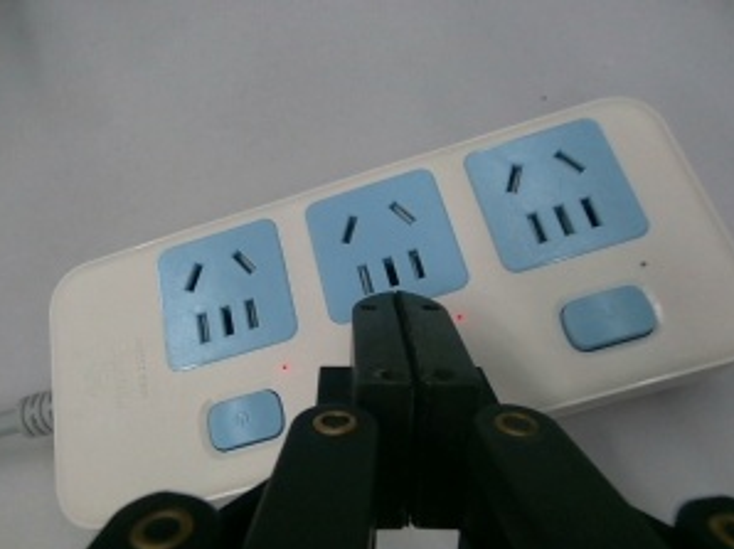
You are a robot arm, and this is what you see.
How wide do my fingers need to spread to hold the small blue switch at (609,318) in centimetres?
1.1
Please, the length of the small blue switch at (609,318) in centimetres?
1.9
